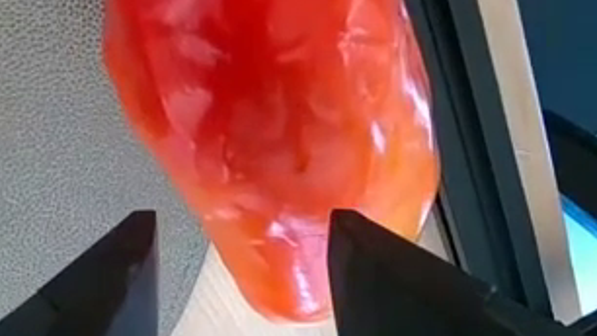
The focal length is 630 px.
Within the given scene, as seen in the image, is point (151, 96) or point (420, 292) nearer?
point (420, 292)

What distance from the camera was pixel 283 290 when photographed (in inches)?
5.39

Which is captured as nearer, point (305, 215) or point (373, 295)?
point (373, 295)

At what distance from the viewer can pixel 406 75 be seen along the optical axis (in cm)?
12.7

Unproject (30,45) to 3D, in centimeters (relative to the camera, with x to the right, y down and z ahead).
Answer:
(-6.6, -3.0, 14.5)

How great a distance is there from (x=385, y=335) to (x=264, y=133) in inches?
1.91

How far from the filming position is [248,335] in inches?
7.94

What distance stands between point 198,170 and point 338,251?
3.5 cm

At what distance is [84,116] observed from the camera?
157mm

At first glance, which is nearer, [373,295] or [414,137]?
[373,295]

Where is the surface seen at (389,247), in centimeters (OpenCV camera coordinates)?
(1.3, 1.1, 9.7)

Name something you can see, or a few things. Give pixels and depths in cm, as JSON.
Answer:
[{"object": "pepper", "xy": [270, 53], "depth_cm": 11.6}]

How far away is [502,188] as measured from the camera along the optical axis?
187 millimetres

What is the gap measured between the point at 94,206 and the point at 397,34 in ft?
0.309

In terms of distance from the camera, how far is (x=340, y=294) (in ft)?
0.329

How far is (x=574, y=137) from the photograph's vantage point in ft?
0.879

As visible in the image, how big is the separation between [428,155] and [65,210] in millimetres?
96

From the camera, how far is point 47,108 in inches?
6.02
